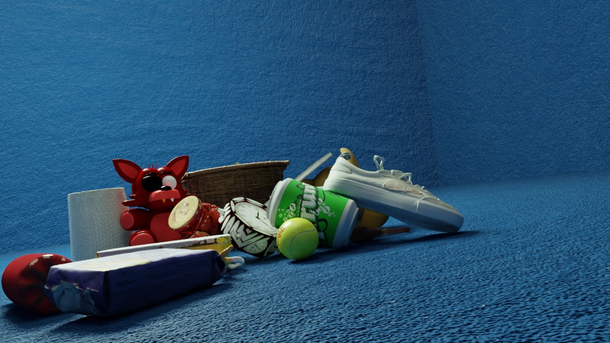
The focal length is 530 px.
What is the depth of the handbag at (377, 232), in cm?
96.8
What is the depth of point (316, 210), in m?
0.837
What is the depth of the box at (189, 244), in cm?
83.3
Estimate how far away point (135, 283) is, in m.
0.607
